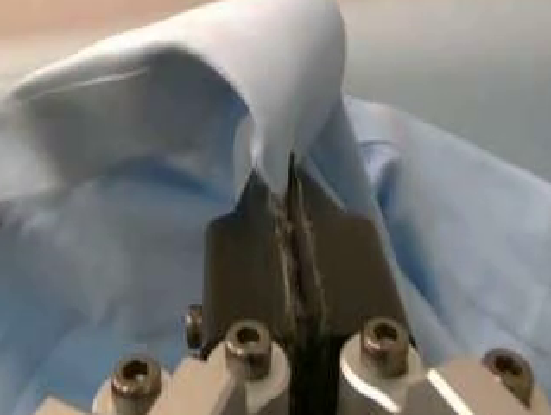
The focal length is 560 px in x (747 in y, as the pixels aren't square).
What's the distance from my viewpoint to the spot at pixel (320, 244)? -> 11.9 centimeters
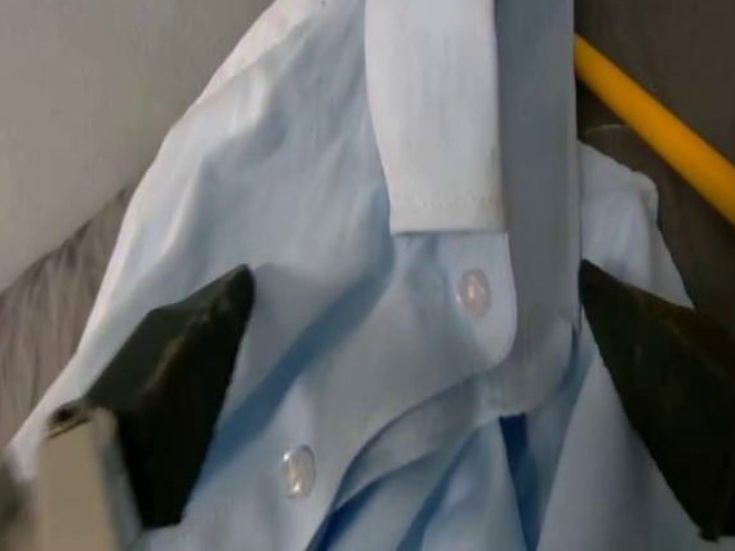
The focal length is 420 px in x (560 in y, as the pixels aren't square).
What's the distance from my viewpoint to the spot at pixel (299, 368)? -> 13.3 centimeters
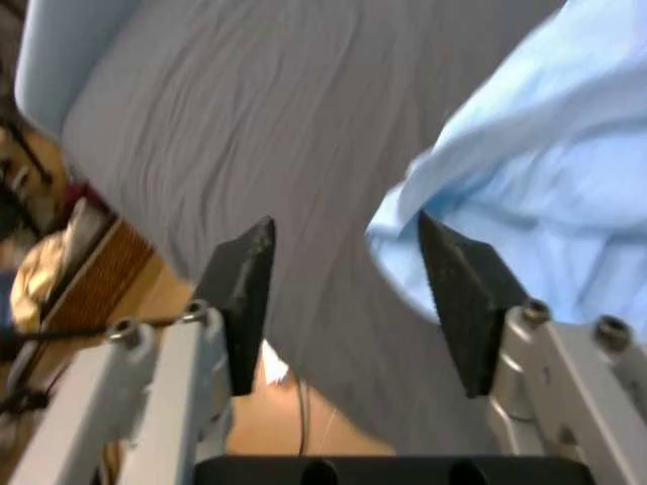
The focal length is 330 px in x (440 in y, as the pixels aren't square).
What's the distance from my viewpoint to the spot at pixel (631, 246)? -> 25.9 centimeters
